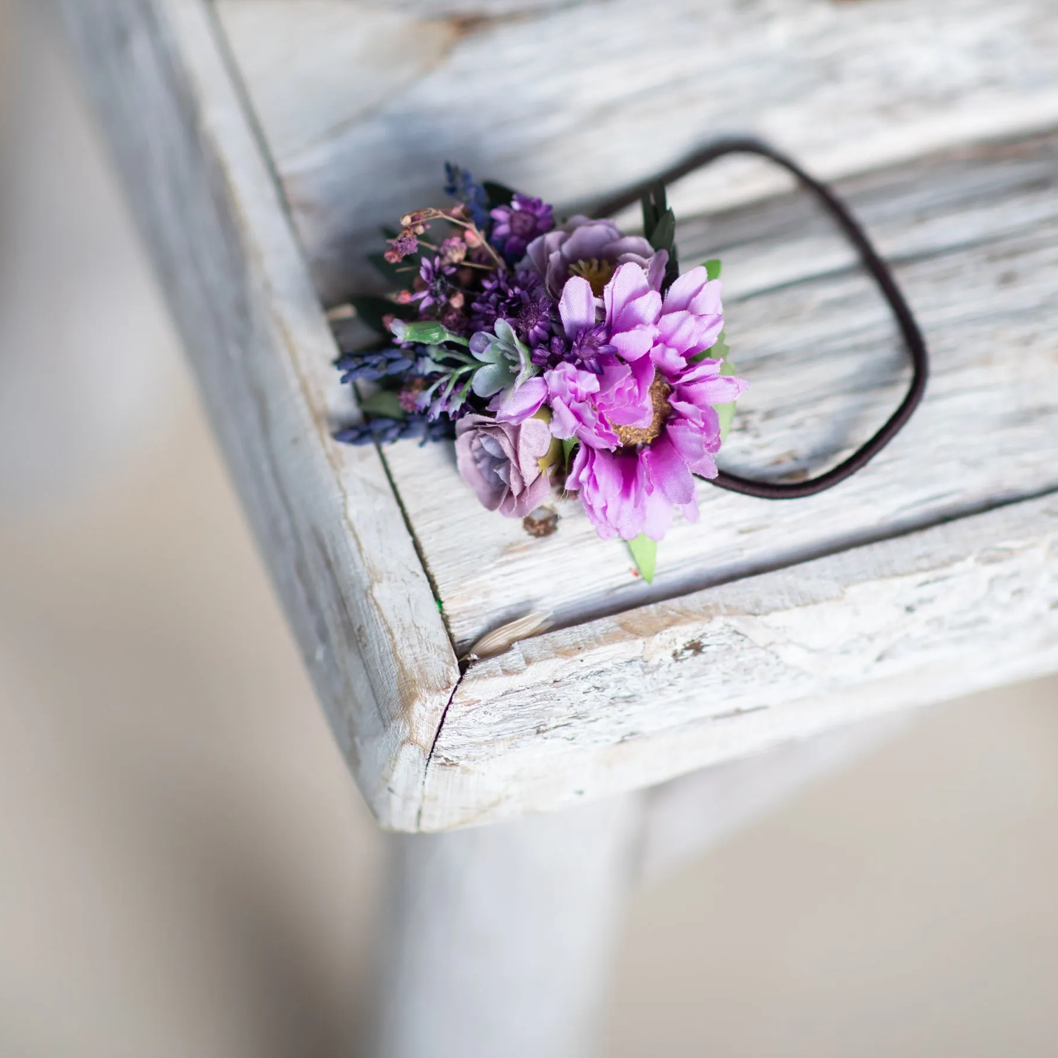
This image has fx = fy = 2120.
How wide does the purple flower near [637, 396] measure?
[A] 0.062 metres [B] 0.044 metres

[B]

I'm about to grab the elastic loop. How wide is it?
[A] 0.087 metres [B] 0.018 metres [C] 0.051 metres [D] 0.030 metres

[C]

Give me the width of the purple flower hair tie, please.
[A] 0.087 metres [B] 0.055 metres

[B]

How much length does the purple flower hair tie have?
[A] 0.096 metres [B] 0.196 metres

[A]

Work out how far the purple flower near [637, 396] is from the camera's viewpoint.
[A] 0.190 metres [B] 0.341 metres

[B]

